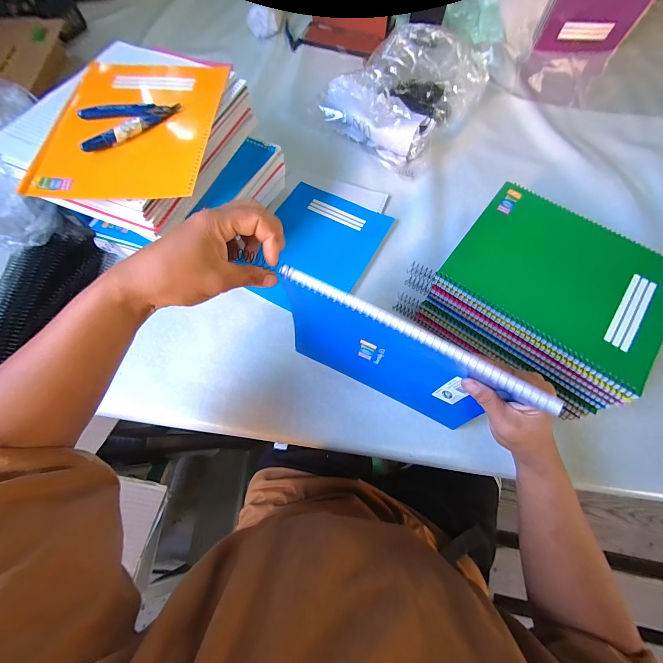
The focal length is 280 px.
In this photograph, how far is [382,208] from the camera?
1.739 feet

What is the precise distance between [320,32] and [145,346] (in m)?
0.877

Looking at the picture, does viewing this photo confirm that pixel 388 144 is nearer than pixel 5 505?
No

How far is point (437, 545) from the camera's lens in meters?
0.415

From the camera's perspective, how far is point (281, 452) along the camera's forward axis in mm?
492

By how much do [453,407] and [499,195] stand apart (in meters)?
0.305

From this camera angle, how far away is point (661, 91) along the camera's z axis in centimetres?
68.2

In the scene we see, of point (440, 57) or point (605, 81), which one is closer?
point (440, 57)

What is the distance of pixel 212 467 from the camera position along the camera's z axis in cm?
92.8

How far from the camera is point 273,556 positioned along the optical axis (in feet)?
0.755

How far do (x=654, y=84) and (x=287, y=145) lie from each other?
2.953 ft

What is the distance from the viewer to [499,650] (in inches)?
8.17

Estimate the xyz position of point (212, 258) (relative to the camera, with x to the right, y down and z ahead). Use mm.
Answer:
(-92, -57, 219)

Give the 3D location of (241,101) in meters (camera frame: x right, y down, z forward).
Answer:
(-0.129, -0.327, 0.404)

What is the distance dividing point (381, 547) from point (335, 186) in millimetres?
570

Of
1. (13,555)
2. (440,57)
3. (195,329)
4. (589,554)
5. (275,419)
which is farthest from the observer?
(440,57)

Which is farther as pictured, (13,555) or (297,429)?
(297,429)

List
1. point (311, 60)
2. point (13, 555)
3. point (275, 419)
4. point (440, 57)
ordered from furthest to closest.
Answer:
point (311, 60)
point (440, 57)
point (275, 419)
point (13, 555)

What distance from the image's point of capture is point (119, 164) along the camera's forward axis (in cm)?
34.5

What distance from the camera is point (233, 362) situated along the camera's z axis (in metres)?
0.426

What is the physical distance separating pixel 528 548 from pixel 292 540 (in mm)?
241

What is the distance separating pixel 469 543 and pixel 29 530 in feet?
1.710

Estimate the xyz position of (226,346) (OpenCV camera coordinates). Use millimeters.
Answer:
(-161, 23, 435)
